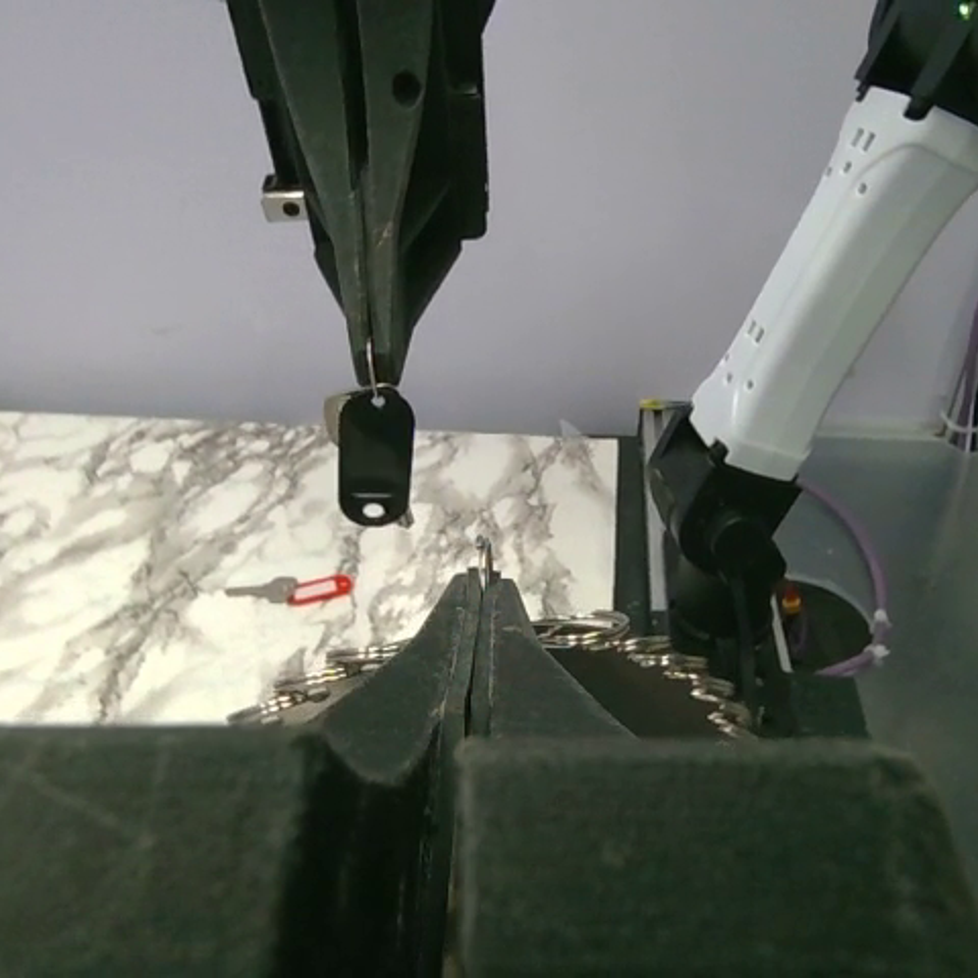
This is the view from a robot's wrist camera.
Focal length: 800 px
**Could you tell me how long the small black-tagged key located at [375, 422] is in the real world, in cm? Round it.**
around 4 centimeters

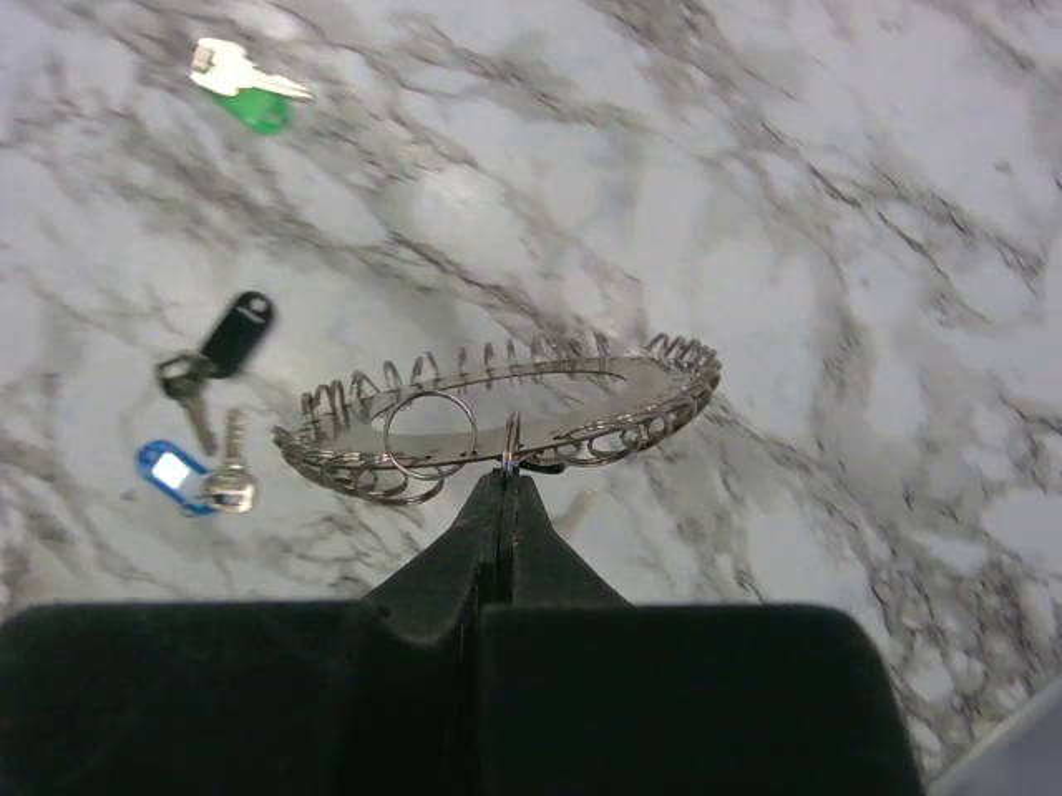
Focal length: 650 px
**Could you tell me how long the black-tagged key located at [244, 324] is in the real world, in cm? Round it.**
around 4 centimeters

